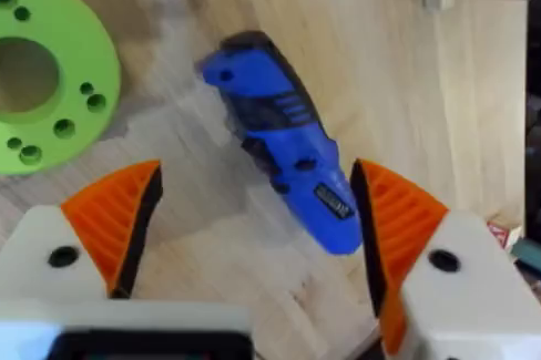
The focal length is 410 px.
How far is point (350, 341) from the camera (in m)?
0.46
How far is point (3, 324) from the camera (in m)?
0.10
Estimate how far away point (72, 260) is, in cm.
12.1
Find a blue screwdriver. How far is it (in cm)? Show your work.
Location: (288, 151)
Edges: (258, 164), (321, 127)
Size in the image = sqrt((321 - 258)**2 + (164 - 127)**2) = 73 px
True size ~ 4.6 cm
Distance from the camera = focal length * true size / size in the image = 410 * 4.6 / 73 = 25.8 cm
